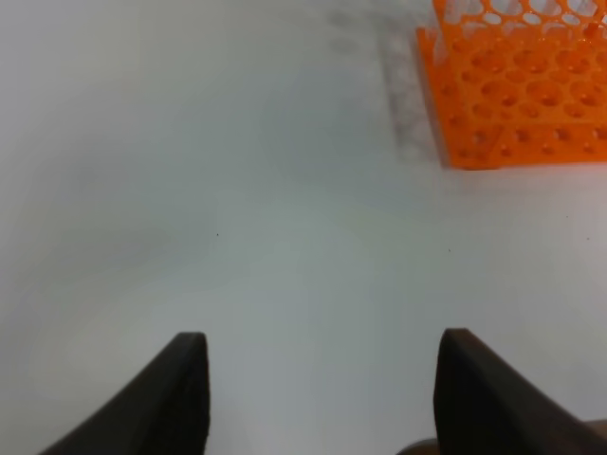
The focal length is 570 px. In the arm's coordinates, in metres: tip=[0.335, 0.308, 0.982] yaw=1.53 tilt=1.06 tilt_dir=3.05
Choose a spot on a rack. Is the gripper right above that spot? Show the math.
Rack: pixel (517, 95)
Spot straight below the gripper: below the image
Gap right in the image ≈ 0.184 m
Gap up in the image ≈ 0.319 m
Image right, in the arm's axes = (cos(yaw), sin(yaw)) = (cos(1.53), sin(1.53)) = (0.041, 0.999)
Image up, in the arm's axes = (-sin(yaw), cos(yaw)) = (-0.999, 0.041)
Move = gap right · image right + gap up · image up = 0.184 · (0.041, 0.999) + 0.319 · (-0.999, 0.041) = (-0.311, 0.197) m
Target = tip + move = (0.335, 0.308) + (-0.311, 0.197) = (0.024, 0.505) m
Distance to move = √((-0.311)² + 0.197²) = 0.368 m
Lined up (within 0.02 m)? 0.368 ≥ 0.02, so no
